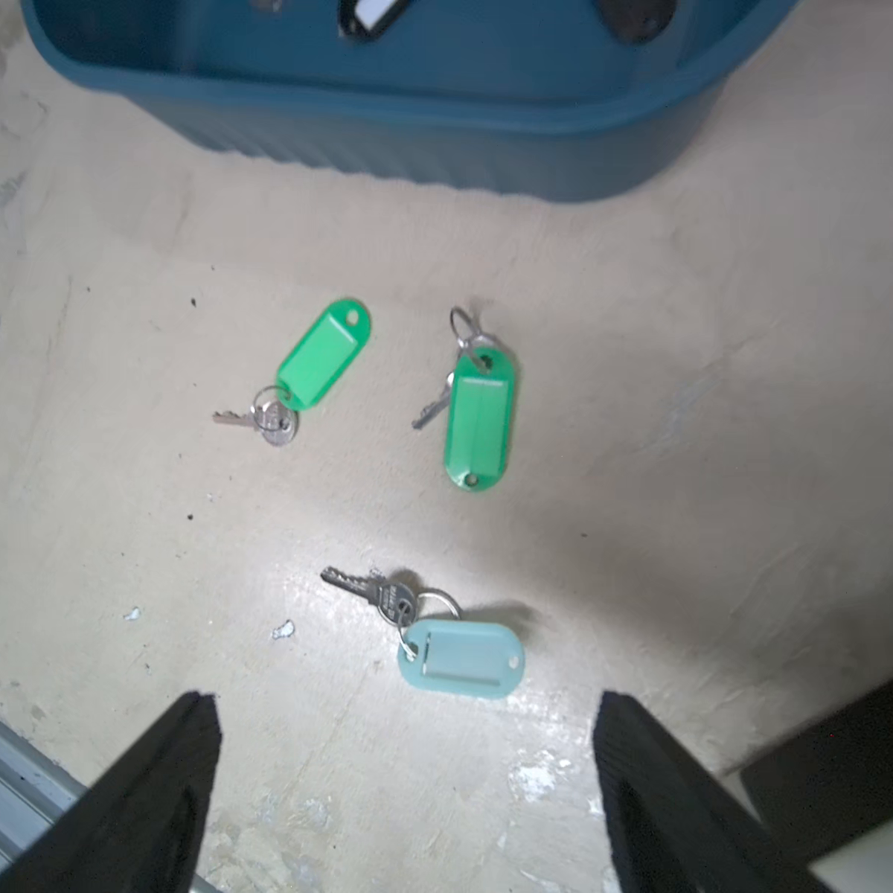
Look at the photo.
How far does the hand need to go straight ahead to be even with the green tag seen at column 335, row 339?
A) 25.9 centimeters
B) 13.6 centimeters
B
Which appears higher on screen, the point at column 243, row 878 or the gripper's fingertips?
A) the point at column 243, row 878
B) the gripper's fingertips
B
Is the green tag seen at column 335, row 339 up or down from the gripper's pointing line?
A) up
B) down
A
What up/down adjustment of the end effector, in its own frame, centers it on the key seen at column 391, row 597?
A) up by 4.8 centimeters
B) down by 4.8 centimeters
B
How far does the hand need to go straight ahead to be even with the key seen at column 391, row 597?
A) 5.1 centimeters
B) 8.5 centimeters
B
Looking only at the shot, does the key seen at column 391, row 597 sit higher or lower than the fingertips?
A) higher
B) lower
A
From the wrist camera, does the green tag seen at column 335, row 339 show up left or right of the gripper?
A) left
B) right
A
